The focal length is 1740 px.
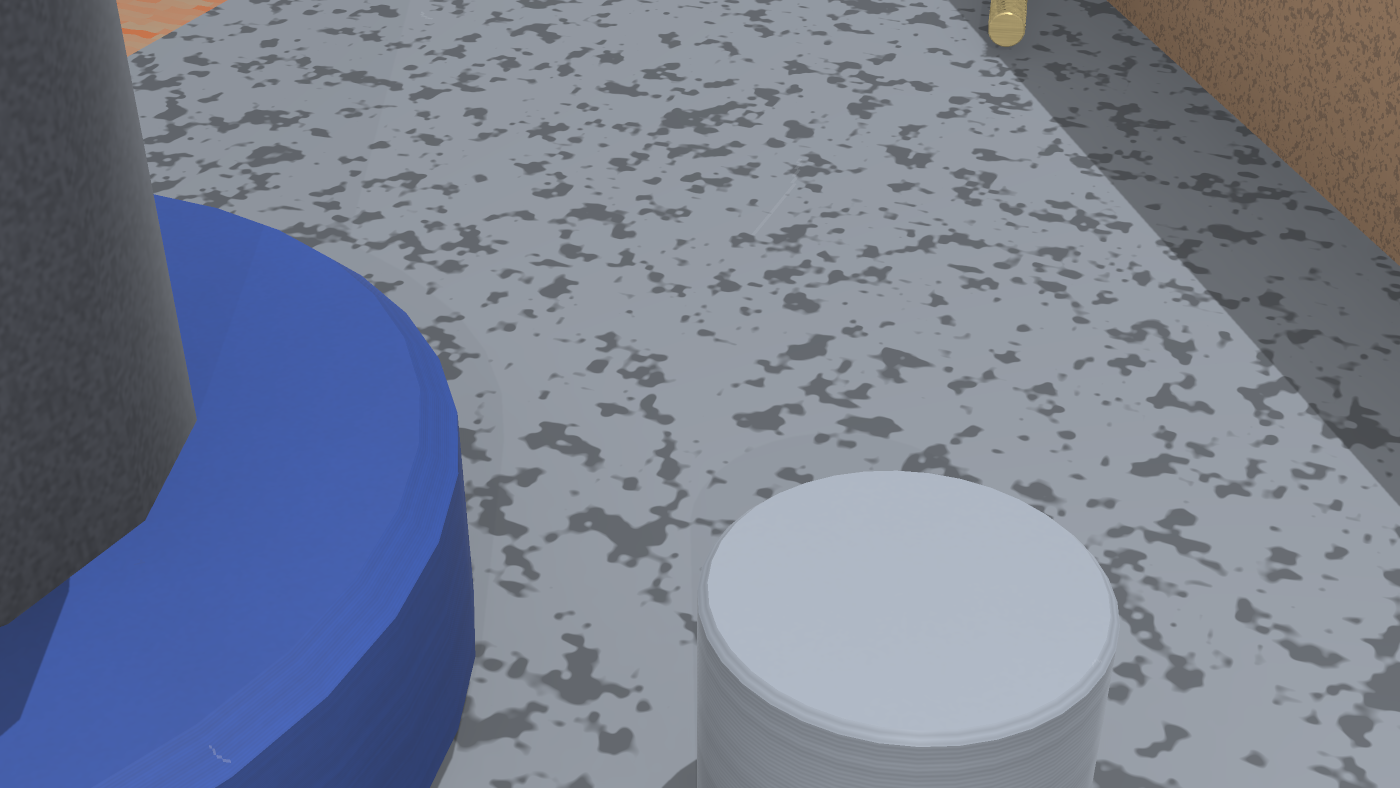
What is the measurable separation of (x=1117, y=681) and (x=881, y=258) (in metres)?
0.107

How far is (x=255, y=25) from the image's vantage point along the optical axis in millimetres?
386

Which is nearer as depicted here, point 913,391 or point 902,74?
point 913,391

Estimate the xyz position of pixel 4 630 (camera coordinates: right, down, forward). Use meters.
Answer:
(-0.066, 0.022, 0.165)

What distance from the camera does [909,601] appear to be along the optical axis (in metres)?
0.168

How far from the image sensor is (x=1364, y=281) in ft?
0.954

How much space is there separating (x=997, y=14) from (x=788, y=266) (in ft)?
0.344

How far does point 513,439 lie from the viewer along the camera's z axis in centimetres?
25.2

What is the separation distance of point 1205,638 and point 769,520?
7.0 centimetres

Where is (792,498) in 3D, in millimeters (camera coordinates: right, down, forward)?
(10, 11, 181)

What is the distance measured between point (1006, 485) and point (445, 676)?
0.090 meters

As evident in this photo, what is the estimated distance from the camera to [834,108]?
0.349m

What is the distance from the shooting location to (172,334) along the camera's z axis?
0.608ft

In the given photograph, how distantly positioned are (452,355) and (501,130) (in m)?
0.083

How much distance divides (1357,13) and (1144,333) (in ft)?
0.242

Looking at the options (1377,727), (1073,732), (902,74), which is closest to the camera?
(1073,732)

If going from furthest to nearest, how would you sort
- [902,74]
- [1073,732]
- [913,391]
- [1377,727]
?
1. [902,74]
2. [913,391]
3. [1377,727]
4. [1073,732]

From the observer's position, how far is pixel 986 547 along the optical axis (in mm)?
175

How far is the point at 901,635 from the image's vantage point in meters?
0.164

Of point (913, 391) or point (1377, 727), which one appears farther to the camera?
point (913, 391)

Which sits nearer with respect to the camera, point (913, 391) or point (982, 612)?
point (982, 612)

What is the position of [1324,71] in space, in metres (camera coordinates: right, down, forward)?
(0.112, -0.058, 0.312)

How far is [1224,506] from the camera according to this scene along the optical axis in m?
0.239
